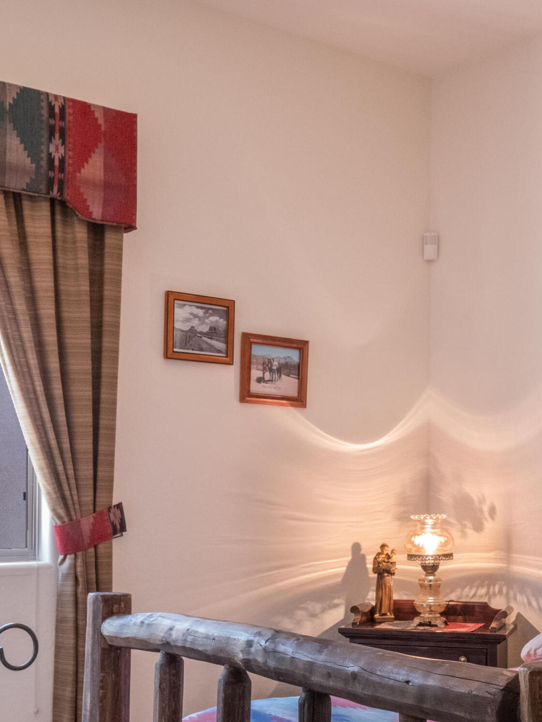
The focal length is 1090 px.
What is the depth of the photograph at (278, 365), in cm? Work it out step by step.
Edge pixels: (273, 336), (273, 405)
Real span ≈ 27.7 cm
Span in pixels = 405 − 336 = 69 px
Depth = focal length × real span / span in pixels = 1090 × 27.7 / 69 = 437.6 cm
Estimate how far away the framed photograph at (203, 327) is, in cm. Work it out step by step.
Edge pixels: (199, 295), (199, 361)
Real span ≈ 25.5 cm
Span in pixels = 361 − 295 = 66 px
Depth = focal length × real span / span in pixels = 1090 × 25.5 / 66 = 421.1 cm
